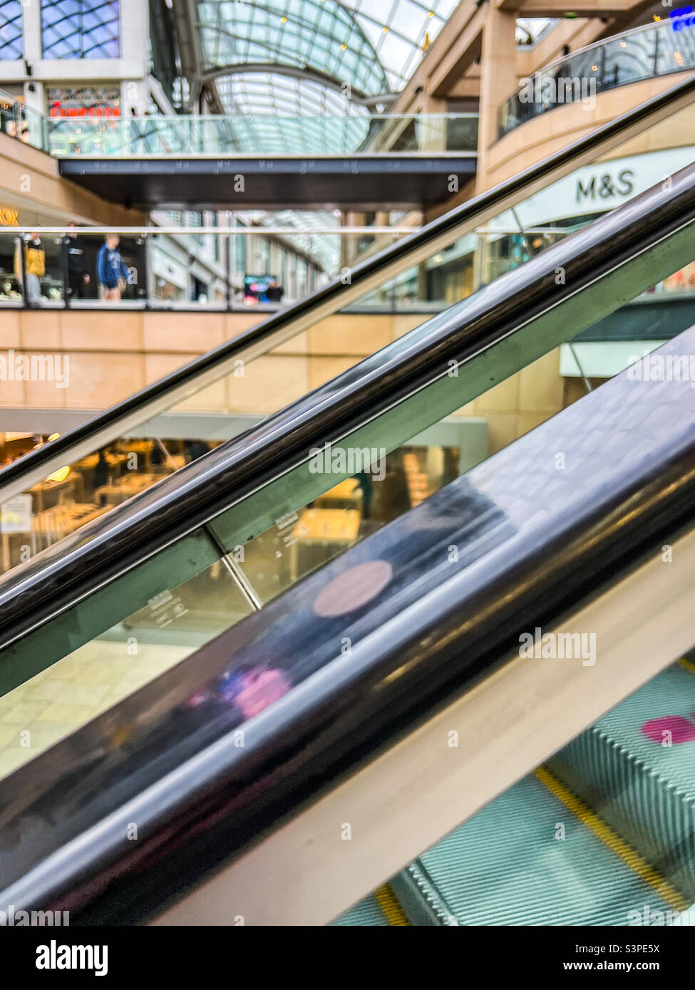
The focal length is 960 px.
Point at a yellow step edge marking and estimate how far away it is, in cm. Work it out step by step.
Pixel: (613, 840)
Endpoints: (535, 770), (686, 909)
Size in pixels = sqrt((686 - 535)^2 + (909 - 770)^2) = 205 px
Real size: about 37.1 cm
Depth = focal length * real size / size in pixels = 960 * 37.1 / 205 = 173.7 cm
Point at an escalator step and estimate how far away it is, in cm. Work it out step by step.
Pixel: (532, 867)
Endpoints: (392, 881), (677, 891)
Size in pixels = sqrt((677 - 392)^2 + (891 - 881)^2) = 285 px
Real size: about 50.6 cm
Depth = focal length * real size / size in pixels = 960 * 50.6 / 285 = 170.4 cm
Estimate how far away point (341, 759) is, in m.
1.357
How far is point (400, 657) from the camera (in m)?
1.389
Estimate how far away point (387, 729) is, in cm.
136.6
